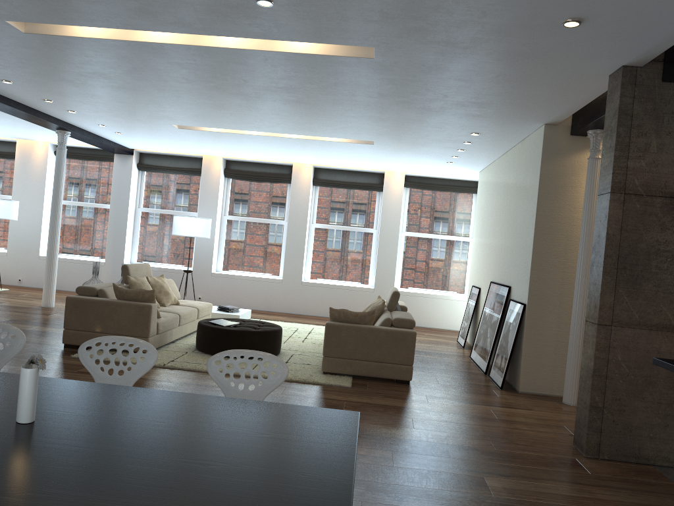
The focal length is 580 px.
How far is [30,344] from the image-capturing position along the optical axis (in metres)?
6.60

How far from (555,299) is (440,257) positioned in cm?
539

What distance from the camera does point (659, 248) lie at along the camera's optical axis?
14.5 feet

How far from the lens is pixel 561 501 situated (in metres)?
3.59

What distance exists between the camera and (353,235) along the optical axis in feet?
39.2

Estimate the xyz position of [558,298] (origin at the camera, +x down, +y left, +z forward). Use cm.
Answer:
(50, -245, 647)

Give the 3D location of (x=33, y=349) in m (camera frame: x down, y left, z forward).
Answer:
(1.05, 3.32, 6.38)

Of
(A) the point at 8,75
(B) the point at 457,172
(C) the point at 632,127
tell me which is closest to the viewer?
(C) the point at 632,127

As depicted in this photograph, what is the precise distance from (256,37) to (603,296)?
334 cm

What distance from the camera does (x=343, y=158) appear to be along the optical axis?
10349mm

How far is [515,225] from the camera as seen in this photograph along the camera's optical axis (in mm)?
7373

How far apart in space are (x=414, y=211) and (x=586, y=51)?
7.72 metres

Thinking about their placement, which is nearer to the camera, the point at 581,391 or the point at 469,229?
the point at 581,391

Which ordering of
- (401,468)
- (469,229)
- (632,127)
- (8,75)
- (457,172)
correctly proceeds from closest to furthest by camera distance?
(401,468) < (632,127) < (8,75) < (457,172) < (469,229)

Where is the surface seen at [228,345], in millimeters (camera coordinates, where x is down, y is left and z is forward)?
(1075, 1266, 6784)

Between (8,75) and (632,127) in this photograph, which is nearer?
(632,127)

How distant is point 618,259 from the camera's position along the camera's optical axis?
14.5 ft

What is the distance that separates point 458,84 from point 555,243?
2258mm

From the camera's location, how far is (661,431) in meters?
4.42

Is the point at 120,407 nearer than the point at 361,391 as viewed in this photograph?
Yes

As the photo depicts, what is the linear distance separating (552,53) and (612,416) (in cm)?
276

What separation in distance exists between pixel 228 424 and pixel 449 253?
10.0 meters

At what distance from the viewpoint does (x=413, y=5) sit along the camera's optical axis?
3.71m
